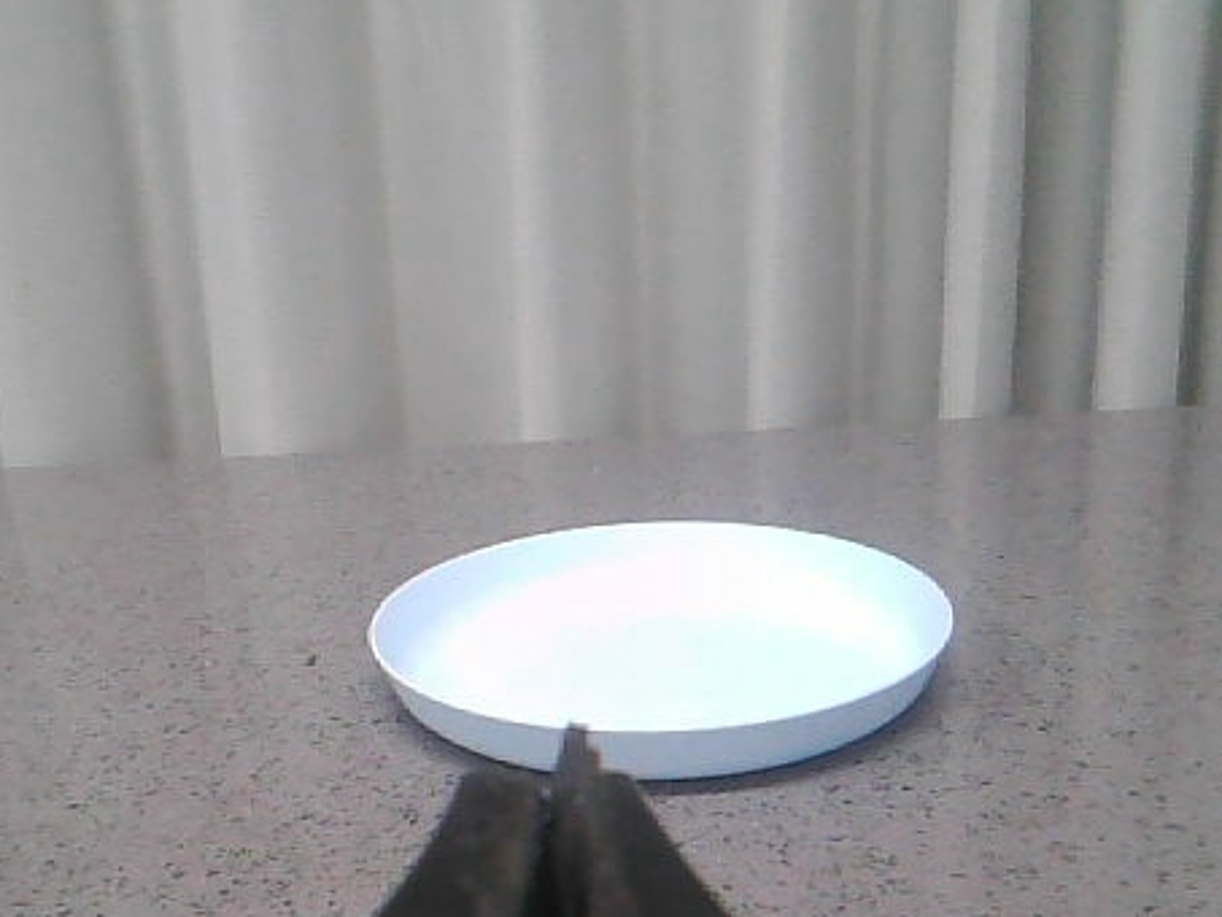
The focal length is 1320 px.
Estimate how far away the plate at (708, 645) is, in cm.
40.4
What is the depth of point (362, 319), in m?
0.749
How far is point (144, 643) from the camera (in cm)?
48.2
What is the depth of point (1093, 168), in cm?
73.0
